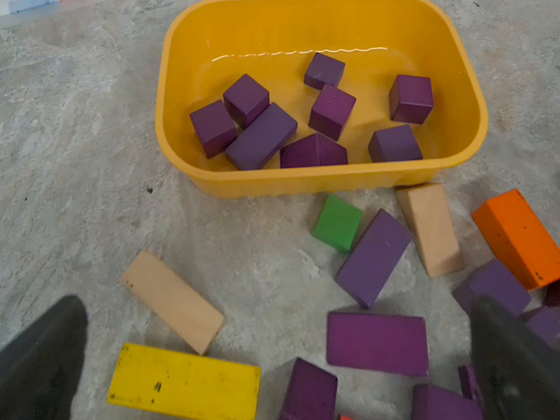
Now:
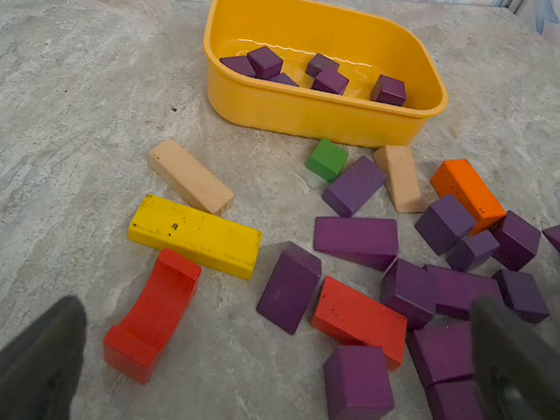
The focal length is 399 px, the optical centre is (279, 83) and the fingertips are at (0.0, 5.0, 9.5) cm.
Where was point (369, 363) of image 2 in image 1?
out of view
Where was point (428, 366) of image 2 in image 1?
out of view
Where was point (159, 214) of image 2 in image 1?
[139, 373]
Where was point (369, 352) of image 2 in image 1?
out of view
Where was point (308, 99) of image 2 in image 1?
[297, 176]
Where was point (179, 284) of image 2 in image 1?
out of view
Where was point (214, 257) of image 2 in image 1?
out of view
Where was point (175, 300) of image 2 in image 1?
out of view
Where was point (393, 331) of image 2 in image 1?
out of view
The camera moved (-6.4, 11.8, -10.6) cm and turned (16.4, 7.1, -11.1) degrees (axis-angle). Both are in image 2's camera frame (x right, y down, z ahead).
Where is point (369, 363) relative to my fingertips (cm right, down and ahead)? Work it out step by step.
Same point in image 1: out of view, so can't triangulate
Depth by eye ~ 23.1 cm
Right of the camera ~ 5.2 cm
Down from the camera ~ 15.2 cm
Offset = (right, down, depth) - fingertips = (5.2, 15.2, 23.1) - (0.0, 5.0, 9.5) = (5.2, 10.2, 13.6) cm
Would the fingertips close on that exact spot? no
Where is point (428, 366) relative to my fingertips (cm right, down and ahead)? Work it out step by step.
Same point in image 1: out of view, so can't triangulate
Depth by eye ~ 25.3 cm
Right of the camera ~ 9.4 cm
Down from the camera ~ 16.9 cm
Offset = (right, down, depth) - fingertips = (9.4, 16.9, 25.3) - (0.0, 5.0, 9.5) = (9.4, 11.9, 15.8) cm
Would the fingertips close on that exact spot? no
